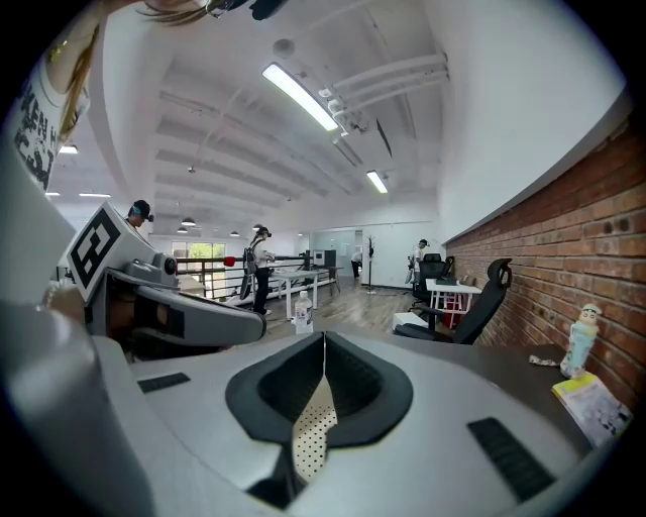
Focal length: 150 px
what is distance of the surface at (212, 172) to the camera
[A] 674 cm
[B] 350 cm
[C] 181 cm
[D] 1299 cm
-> [B]
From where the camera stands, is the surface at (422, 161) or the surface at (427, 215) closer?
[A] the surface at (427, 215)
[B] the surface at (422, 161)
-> [B]
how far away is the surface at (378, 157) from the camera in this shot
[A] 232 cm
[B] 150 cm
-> [A]
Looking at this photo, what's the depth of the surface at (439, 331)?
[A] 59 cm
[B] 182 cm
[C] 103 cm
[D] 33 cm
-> [B]
